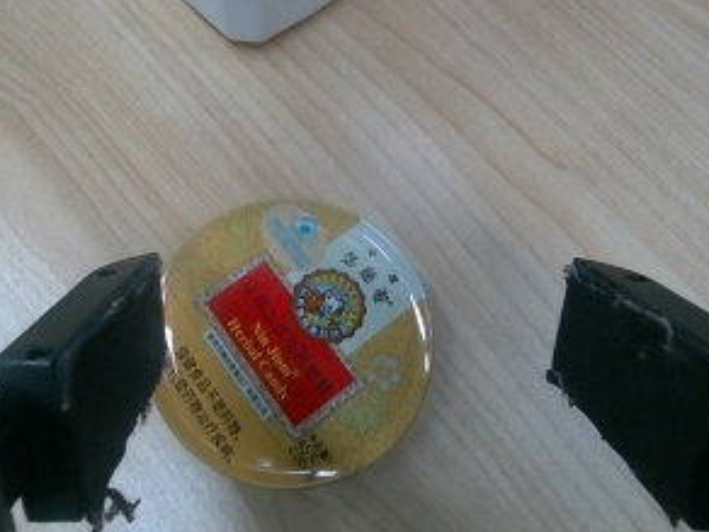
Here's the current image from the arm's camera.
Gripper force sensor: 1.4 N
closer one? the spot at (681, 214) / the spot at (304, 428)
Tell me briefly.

Going with the spot at (304, 428).

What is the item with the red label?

A herbal candy tin

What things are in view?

A tin, a white object, gripper fingers, a wooden surface

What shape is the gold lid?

Round

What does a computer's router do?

A router passes data between networks, such as a home network and the internet.

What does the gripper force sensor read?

The gripper force sensor reads 1.4 N.

